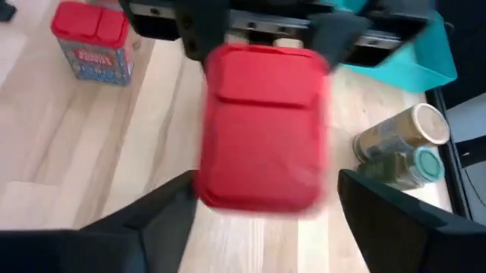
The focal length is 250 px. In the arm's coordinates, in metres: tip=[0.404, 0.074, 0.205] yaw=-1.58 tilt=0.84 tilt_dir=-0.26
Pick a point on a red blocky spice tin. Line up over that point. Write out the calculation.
Red blocky spice tin: pixel (260, 173)
Going straight down, the gripper lands at: (267, 179)
Error right in the image: about -0.011 m
Error up in the image: about -0.004 m
Image right, in the arm's axes = (cos(yaw), sin(yaw)) = (cos(-1.58), sin(-1.58)) = (-0.009, -1.000)
Image up, in the arm's axes = (-sin(yaw), cos(yaw)) = (1.000, -0.009)
Move = error right * image right + error up * image up = -0.011 * (-0.009, -1.000) + (-0.004) * (1.000, -0.009) = (-0.004, 0.011) m
New position = tip + move = (0.404, 0.074) + (-0.004, 0.011) = (0.400, 0.085) m
Distance to move = sqrt((-0.004)^2 + 0.011^2) = 0.012 m
Lined up before the move (within 0.02 m)? 0.012 < 0.02, so yes
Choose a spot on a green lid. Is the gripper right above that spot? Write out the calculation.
Green lid: pixel (427, 161)
Going straight down, the gripper lands at: (267, 179)
Error right in the image: about 0.246 m
Error up in the image: about 0.068 m
Image right, in the arm's axes = (cos(yaw), sin(yaw)) = (cos(-1.58), sin(-1.58)) = (-0.009, -1.000)
Image up, in the arm's axes = (-sin(yaw), cos(yaw)) = (1.000, -0.009)
Move = error right * image right + error up * image up = 0.246 * (-0.009, -1.000) + 0.068 * (1.000, -0.009) = (0.066, -0.247) m
New position = tip + move = (0.404, 0.074) + (0.066, -0.247) = (0.470, -0.173) m
Distance to move = sqrt(0.066^2 + (-0.247)^2) = 0.256 m
Lined up (within 0.02 m)? 0.256 >= 0.02, so no
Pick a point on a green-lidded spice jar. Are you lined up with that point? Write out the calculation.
Green-lidded spice jar: pixel (408, 170)
Going straight down, the gripper lands at: (267, 179)
Error right in the image: about 0.228 m
Error up in the image: about 0.061 m
Image right, in the arm's axes = (cos(yaw), sin(yaw)) = (cos(-1.58), sin(-1.58)) = (-0.009, -1.000)
Image up, in the arm's axes = (-sin(yaw), cos(yaw)) = (1.000, -0.009)
Move = error right * image right + error up * image up = 0.228 * (-0.009, -1.000) + 0.061 * (1.000, -0.009) = (0.059, -0.229) m
New position = tip + move = (0.404, 0.074) + (0.059, -0.229) = (0.463, -0.155) m
Distance to move = sqrt(0.059^2 + (-0.229)^2) = 0.236 m
Lined up (within 0.02 m)? 0.236 >= 0.02, so no
